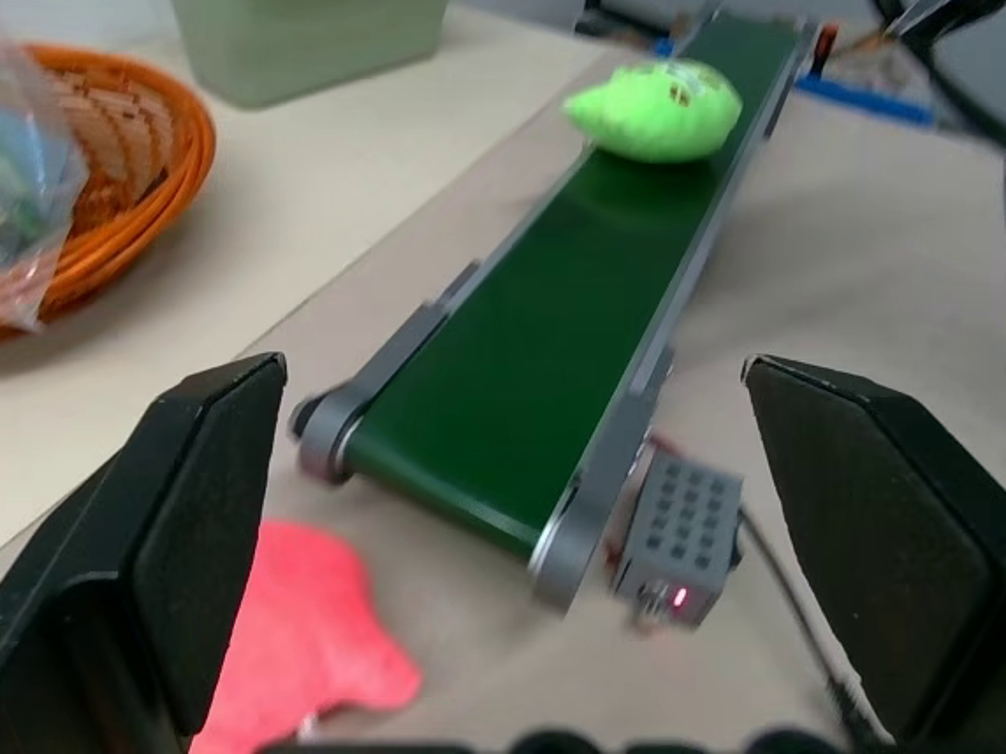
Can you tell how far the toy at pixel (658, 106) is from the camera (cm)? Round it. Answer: 39 cm
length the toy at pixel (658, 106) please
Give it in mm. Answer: 106 mm
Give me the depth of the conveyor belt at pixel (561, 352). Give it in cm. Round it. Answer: 29 cm
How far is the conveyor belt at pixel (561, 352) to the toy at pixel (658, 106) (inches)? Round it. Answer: 7 in
